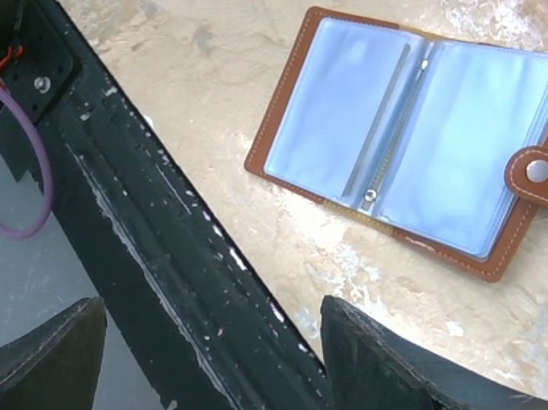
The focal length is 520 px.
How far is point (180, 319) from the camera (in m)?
0.349
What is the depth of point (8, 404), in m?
0.082
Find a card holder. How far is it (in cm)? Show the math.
Position in the image: (393, 124)
Edge pixels: (394, 234), (472, 44)
Span in pixels = √((472 − 394)² + (234 − 44)²) = 205 px
Real span ≈ 9.8 cm
Depth = focal length × real span ÷ span in pixels = 520 × 9.8 ÷ 205 = 24.9 cm
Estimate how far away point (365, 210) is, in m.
0.281
